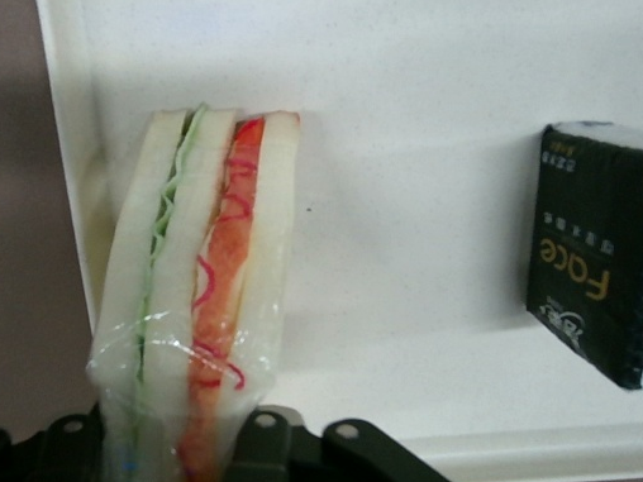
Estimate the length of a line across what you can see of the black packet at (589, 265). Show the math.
Physical size ≈ 7.2 cm
Edges: (589, 134), (589, 362)
Size in pixels = 362 − 134 = 228 px
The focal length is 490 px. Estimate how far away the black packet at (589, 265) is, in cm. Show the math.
Depth = focal length × physical size / size in pixels = 490 × 7.2 / 228 = 15.5 cm
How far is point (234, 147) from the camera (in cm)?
14.7
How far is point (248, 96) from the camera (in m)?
0.171
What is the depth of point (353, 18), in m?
0.164
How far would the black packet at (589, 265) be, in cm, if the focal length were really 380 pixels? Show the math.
Depth = focal length × physical size / size in pixels = 380 × 7.2 / 228 = 12.0 cm
